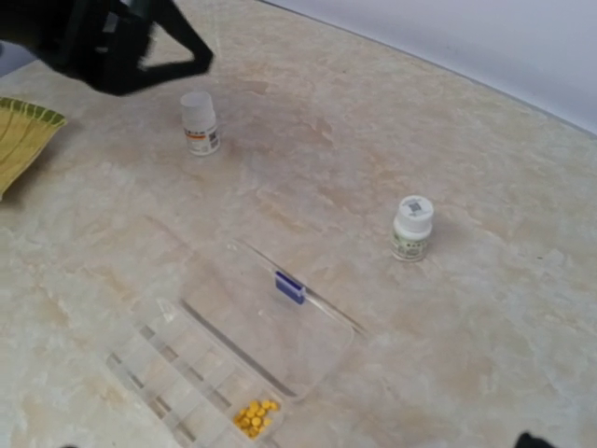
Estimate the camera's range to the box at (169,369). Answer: 31.5 cm
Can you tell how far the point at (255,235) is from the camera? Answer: 39.6 cm
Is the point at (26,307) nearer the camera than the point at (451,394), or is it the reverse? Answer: The point at (451,394)
